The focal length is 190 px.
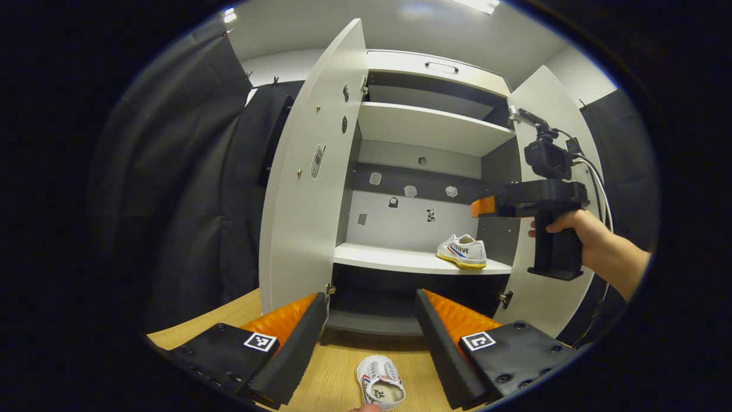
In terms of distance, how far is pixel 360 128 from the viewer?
24.34 inches

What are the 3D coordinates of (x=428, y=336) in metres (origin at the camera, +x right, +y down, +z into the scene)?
(0.039, 0.095, 0.090)

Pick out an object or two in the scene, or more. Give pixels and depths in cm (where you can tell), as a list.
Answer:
- shoe cabinet (428,129): 55.8 cm
- wooden floor (338,371)
- shelf (411,260)

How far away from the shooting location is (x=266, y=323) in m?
0.08

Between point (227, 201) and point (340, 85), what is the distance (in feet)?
2.71

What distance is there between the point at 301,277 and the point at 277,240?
0.10 metres

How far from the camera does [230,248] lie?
76.4 cm

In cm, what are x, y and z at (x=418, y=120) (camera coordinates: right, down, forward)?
(16.0, -29.7, 51.8)

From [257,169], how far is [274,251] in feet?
2.89

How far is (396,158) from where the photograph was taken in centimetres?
69.2

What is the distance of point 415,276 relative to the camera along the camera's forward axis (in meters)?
0.62

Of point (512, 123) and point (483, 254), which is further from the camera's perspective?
point (512, 123)

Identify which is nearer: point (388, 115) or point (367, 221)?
point (388, 115)

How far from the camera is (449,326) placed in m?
0.08

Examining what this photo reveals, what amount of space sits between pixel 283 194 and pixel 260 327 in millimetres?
130

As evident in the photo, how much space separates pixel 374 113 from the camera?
0.52 metres

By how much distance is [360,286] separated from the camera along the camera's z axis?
62.9cm

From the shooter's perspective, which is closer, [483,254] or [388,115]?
[483,254]
